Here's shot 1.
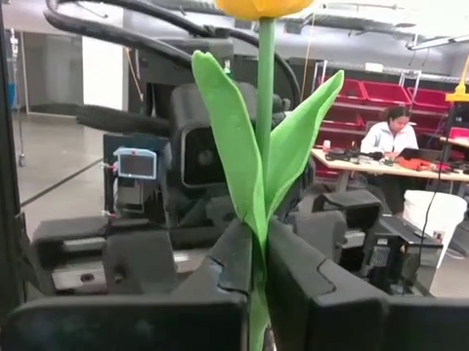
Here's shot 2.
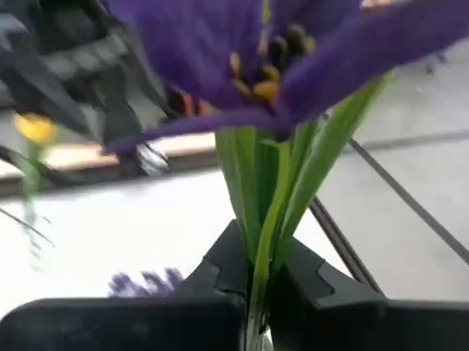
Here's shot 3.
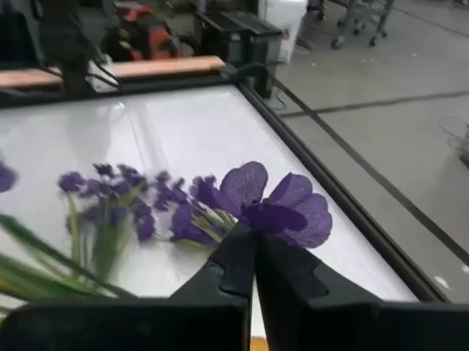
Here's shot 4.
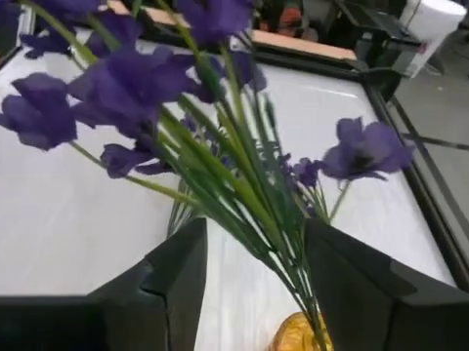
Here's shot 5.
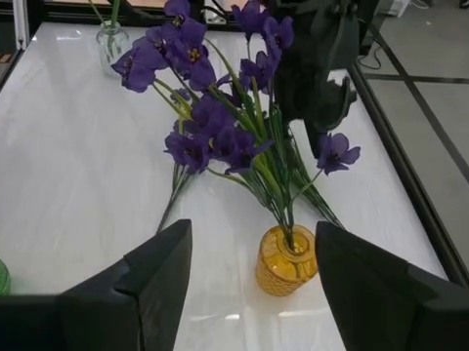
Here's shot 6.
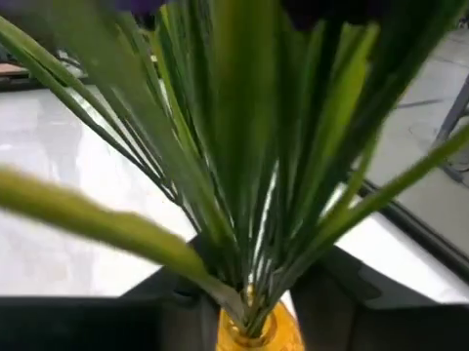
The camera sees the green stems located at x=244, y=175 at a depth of 7 centimetres.
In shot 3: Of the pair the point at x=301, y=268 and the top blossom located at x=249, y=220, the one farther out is the top blossom located at x=249, y=220.
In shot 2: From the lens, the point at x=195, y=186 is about 72 centimetres away.
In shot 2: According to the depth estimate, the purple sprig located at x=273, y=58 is 6 centimetres from the camera.
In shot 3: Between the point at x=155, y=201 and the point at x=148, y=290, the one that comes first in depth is the point at x=148, y=290.
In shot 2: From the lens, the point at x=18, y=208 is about 65 centimetres away.
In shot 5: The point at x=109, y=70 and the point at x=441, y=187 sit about 176 centimetres from each other.
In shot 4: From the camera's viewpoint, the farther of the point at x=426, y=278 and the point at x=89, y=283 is the point at x=89, y=283.
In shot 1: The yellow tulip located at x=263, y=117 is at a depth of 10 centimetres.
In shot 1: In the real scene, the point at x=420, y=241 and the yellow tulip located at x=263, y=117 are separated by 226 centimetres, point to point.
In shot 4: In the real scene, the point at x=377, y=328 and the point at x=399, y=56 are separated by 253 centimetres, point to point.
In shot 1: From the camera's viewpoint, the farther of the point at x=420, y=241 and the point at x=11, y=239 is the point at x=420, y=241.
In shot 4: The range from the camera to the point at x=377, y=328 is 6 centimetres.
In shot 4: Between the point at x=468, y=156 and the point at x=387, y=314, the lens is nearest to the point at x=387, y=314.
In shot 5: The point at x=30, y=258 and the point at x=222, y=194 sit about 28 centimetres from each other.
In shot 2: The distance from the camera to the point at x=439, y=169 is 225 centimetres.
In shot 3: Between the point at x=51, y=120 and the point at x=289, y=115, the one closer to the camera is the point at x=51, y=120.
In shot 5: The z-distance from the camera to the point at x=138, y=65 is 17 centimetres.
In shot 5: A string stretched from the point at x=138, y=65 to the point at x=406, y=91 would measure 247 centimetres.
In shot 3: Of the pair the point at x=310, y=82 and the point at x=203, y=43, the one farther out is the point at x=310, y=82.
